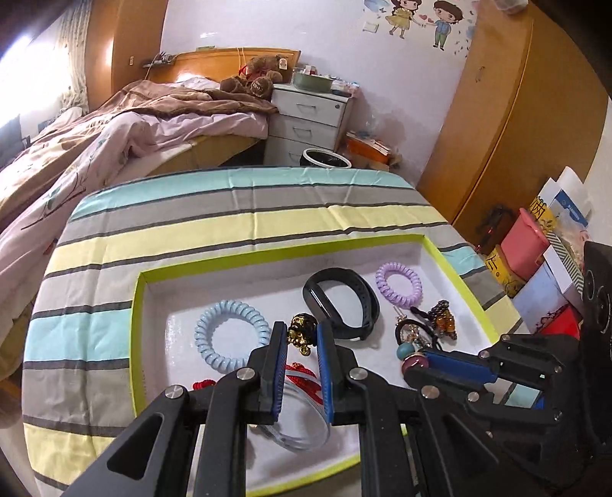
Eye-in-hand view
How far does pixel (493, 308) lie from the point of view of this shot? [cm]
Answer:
23.0 centimetres.
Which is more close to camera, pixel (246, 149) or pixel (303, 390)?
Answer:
Pixel (303, 390).
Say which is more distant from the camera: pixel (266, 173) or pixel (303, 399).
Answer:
Pixel (266, 173).
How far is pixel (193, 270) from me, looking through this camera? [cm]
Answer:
16.1 centimetres.
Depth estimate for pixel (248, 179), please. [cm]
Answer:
30.6 centimetres.
